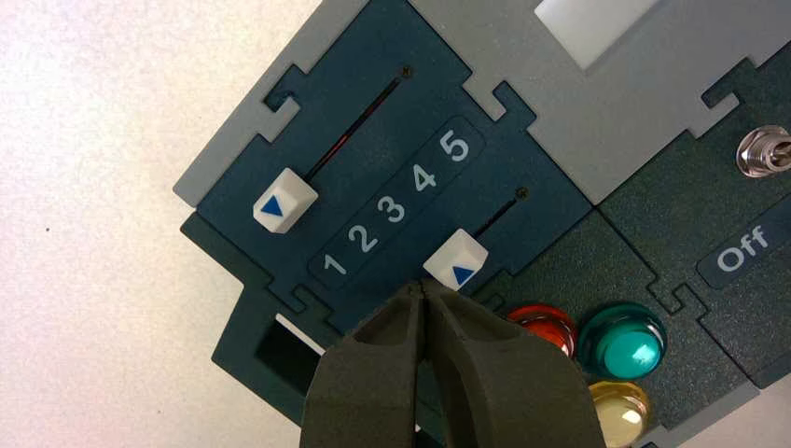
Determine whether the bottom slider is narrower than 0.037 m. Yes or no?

Yes.

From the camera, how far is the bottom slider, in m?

0.132 m.

